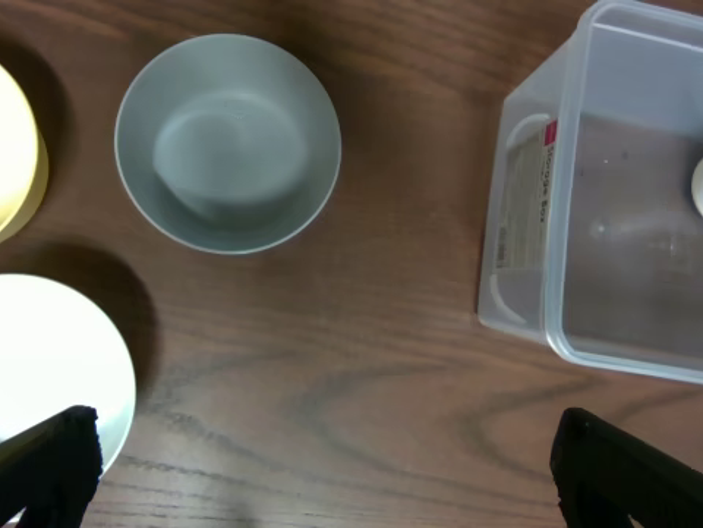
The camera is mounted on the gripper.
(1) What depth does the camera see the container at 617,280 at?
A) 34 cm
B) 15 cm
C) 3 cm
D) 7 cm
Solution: A
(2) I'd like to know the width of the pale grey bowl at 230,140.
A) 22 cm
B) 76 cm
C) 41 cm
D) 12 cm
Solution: D
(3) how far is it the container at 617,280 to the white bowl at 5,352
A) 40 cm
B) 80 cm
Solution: A
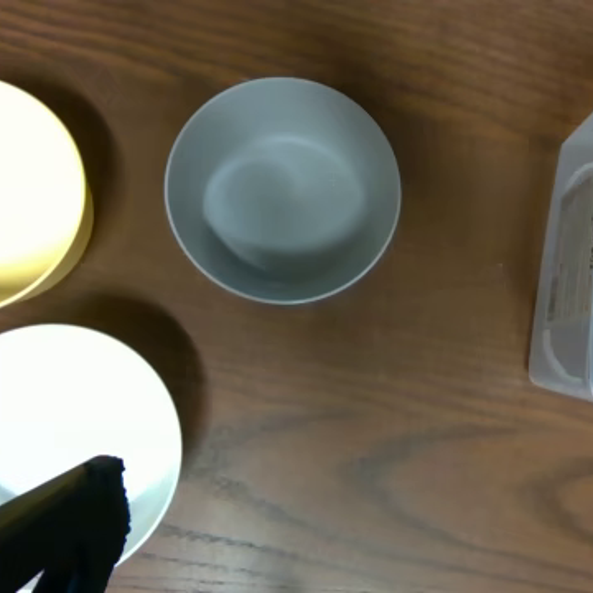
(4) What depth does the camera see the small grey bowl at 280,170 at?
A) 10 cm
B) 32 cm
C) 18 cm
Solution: B
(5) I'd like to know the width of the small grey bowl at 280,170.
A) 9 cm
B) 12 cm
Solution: B
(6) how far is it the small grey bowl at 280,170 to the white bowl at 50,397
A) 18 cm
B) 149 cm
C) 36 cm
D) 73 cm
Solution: A
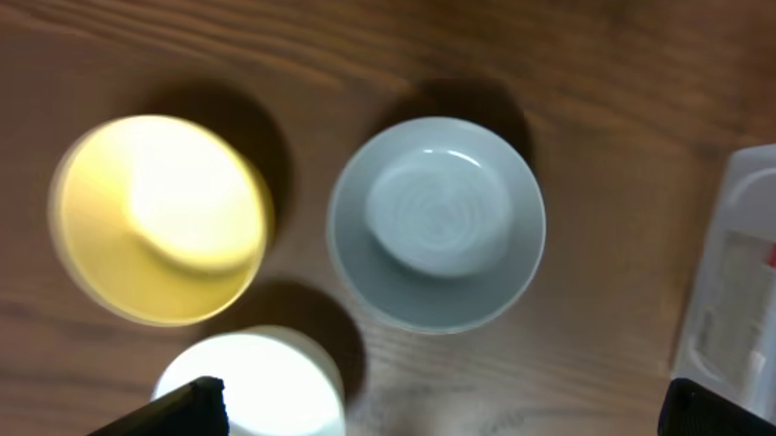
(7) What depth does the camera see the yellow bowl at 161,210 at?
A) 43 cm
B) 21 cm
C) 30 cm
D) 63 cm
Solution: C
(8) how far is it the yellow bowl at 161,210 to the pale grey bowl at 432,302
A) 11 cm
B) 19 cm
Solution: B
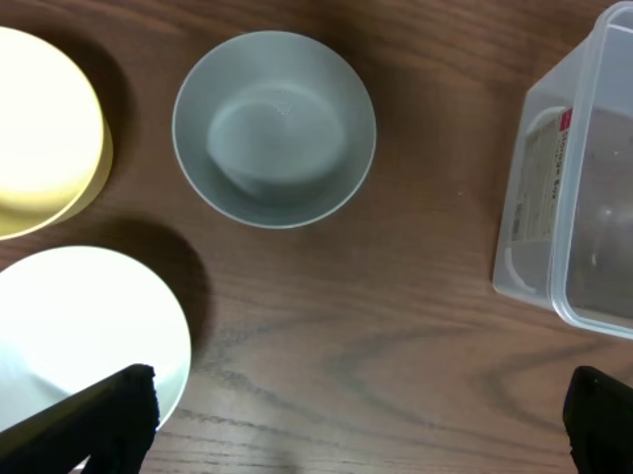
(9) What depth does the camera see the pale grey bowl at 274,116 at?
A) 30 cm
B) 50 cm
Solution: A
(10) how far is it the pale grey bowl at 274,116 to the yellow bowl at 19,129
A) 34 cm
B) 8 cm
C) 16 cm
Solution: C
